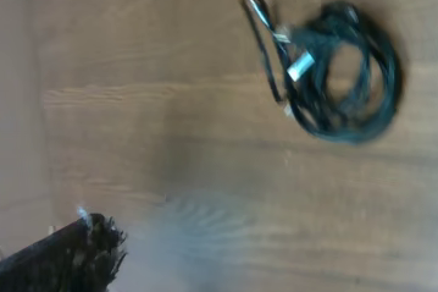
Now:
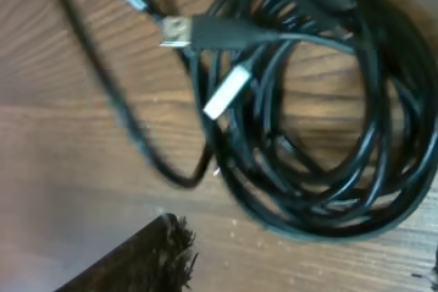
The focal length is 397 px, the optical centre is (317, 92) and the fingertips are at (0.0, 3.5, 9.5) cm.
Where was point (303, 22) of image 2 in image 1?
[339, 31]
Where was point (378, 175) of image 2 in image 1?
[360, 97]
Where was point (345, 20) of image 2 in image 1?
[356, 27]
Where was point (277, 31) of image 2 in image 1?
[328, 35]
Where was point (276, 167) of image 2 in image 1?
[317, 102]
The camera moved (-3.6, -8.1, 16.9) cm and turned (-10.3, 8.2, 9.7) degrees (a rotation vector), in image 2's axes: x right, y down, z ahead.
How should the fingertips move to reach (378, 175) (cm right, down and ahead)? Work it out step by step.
Same point in image 1: (360, 97)
Lens distortion: small
With the camera's turn undone = (360, 97) rotated by (10.3, -8.2, -9.7) degrees = (297, 23)
Parallax in y = 23 − 175 = -152 px
Pixels from centre = 23 − 92 = -69 px
Depth = (focal length × move down − pixels from centre × move ahead) ÷ parallax = (397 × (-8.1) − (-69) × 16.9) ÷ (-152) = (-3215.7 − (-1166.1)) ÷ (-152) = -2049.6 ÷ (-152) = 13.5 cm
Right of the camera = (x − centre x) × depth ÷ focal length = (378 − 317) × 13.5 ÷ 397 = 2.1 cm
Down from the camera = (y − centre y) × depth ÷ focal length = (175 − 92) × 13.5 ÷ 397 = 2.8 cm
Offset = (right, down, depth) − fingertips = (2.1, 2.8, 13.5) − (0.0, 3.5, 9.5) = (2.1, -0.7, 4.0) cm
Between the fingers? no
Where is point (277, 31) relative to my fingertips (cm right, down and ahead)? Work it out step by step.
Same point in image 1: (328, 35)
Lens distortion: small
With the camera's turn undone = (328, 35) rotated by (10.3, -8.2, -9.7) degrees = (254, -37)
Parallax in y = -37 − 31 = -68 px
Pixels from centre = -37 − 92 = -129 px
Depth = (focal length × move down − pixels from centre × move ahead) ÷ parallax = (397 × (-8.1) − (-129) × 16.9) ÷ (-68) = (-3215.7 − (-2180.1)) ÷ (-68) = -1035.6 ÷ (-68) = 15.2 cm
Right of the camera = (x − centre x) × depth ÷ focal length = (277 − 317) × 15.2 ÷ 397 = -1.5 cm
Down from the camera = (y − centre y) × depth ÷ focal length = (31 − 92) × 15.2 ÷ 397 = -2.3 cm
Offset = (right, down, depth) − fingertips = (-1.5, -2.3, 15.2) − (0.0, 3.5, 9.5) = (-1.5, -5.8, 5.7) cm
Between the fingers? no
